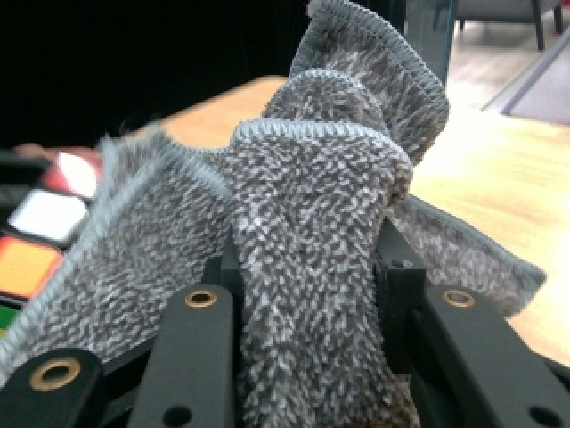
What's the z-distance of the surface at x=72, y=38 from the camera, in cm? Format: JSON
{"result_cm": 88.3}
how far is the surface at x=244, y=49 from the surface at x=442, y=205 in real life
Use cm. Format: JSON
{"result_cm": 124.8}
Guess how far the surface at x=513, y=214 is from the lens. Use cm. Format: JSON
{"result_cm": 31.8}
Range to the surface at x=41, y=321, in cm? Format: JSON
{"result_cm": 8.3}
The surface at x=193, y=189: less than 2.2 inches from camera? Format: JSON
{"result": false}
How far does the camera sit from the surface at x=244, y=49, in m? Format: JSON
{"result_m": 1.399}
